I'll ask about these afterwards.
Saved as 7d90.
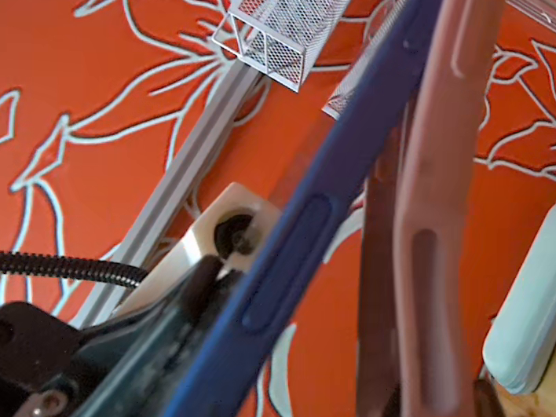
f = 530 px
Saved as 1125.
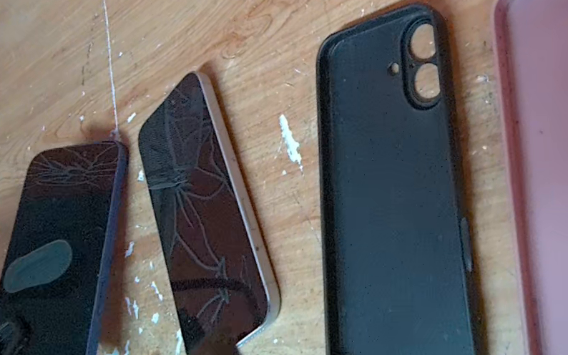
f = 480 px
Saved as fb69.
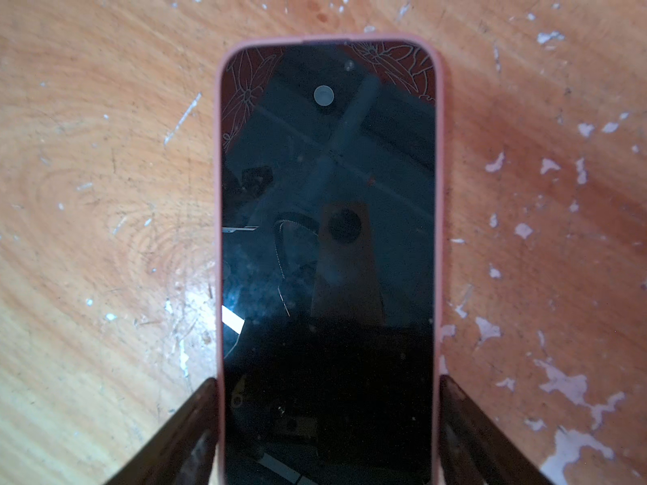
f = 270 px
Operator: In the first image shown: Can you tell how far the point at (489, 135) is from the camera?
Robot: About 69.0 centimetres
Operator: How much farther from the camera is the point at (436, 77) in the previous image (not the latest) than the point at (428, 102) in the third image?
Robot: 10.8 centimetres
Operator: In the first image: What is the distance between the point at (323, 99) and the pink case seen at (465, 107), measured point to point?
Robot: About 64.4 centimetres
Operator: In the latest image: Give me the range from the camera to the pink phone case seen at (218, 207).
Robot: About 9.9 centimetres
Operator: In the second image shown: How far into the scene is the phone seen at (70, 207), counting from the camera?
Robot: About 39.8 centimetres
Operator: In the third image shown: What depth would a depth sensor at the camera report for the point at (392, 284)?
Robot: About 9.4 centimetres
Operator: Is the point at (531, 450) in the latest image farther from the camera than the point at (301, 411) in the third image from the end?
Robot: No
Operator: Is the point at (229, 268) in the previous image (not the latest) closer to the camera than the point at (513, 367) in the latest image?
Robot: No
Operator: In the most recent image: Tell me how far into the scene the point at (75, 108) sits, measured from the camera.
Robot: About 10.6 centimetres
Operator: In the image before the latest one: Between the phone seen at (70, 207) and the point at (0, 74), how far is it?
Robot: About 24.1 centimetres
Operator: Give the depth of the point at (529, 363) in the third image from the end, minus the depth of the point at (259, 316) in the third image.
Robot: 38.1 centimetres
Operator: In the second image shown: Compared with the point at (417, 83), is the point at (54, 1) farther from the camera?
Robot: Yes
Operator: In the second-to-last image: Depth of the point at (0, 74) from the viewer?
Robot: About 56.4 centimetres
